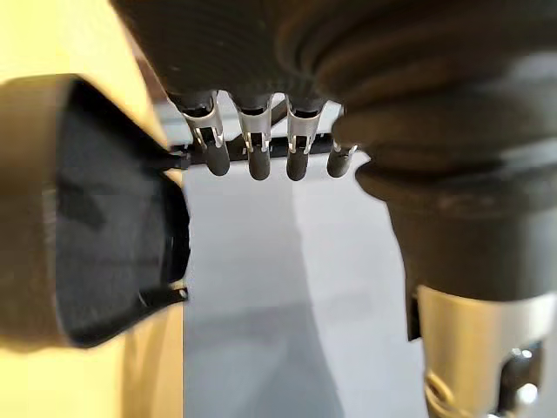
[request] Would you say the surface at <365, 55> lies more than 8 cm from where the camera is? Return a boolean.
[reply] false
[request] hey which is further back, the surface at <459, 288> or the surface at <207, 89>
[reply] the surface at <207, 89>
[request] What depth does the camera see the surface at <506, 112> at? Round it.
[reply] about 4 cm
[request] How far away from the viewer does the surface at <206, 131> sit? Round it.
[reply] about 14 cm
